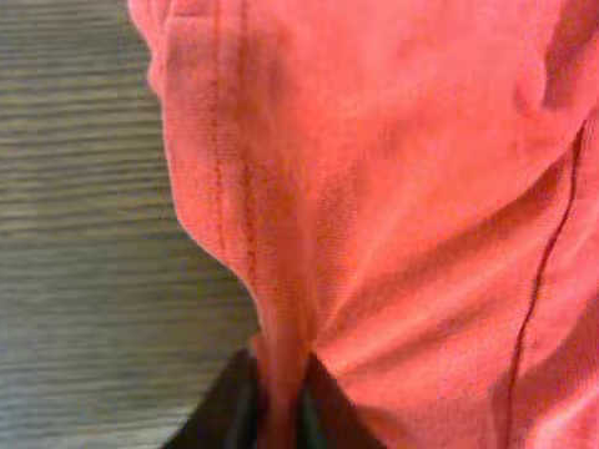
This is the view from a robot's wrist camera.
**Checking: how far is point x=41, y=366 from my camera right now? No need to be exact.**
4 in

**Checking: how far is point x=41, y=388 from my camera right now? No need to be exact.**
4 in

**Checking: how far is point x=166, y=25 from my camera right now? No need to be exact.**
4 in

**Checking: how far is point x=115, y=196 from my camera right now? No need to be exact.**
4 in

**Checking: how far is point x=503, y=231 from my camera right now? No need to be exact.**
4 in

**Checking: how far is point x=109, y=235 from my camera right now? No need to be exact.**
4 in

